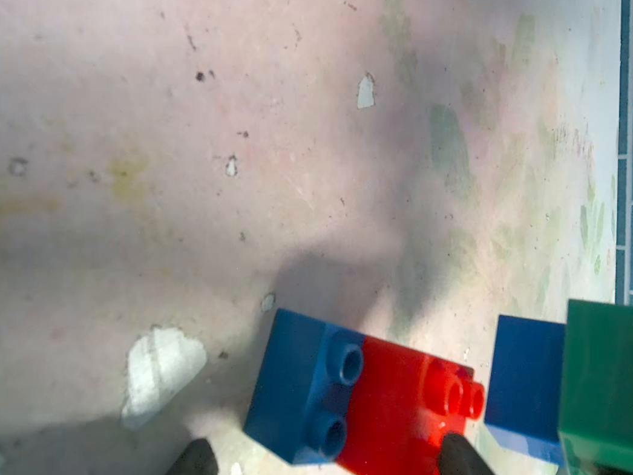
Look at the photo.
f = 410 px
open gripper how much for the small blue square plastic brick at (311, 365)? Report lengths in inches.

That'd be about 0.9 inches.

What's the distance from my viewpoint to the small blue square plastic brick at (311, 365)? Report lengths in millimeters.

Its depth is about 90 millimeters.

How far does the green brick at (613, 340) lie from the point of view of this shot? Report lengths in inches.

I'd estimate 3.7 inches.

